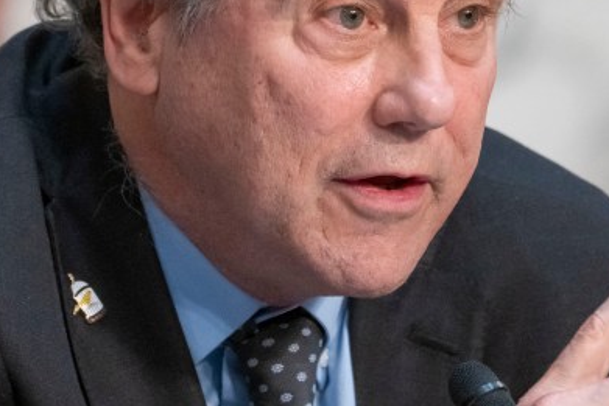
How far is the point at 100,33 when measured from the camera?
4378 mm

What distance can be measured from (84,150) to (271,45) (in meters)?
0.46

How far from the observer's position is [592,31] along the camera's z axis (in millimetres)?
7774

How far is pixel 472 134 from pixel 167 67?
0.31m

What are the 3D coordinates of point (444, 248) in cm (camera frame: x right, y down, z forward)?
(15, 5, 441)

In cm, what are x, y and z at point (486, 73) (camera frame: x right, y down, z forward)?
(17, -12, 401)

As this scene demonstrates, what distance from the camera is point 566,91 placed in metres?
7.74

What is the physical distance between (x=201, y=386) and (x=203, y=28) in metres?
0.36

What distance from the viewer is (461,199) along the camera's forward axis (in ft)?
14.7

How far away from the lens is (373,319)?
14.0ft

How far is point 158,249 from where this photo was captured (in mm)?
4202

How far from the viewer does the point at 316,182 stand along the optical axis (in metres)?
3.88

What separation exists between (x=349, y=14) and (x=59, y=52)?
0.83m

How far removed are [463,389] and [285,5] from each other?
0.53 m

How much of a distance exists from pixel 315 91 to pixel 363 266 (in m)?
0.18

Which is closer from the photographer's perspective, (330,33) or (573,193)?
(330,33)

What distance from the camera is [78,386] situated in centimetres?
392

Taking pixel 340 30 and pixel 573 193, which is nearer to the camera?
pixel 340 30

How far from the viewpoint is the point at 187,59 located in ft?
13.2

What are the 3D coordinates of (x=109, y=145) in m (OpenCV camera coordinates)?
(-0.20, -0.06, 4.30)
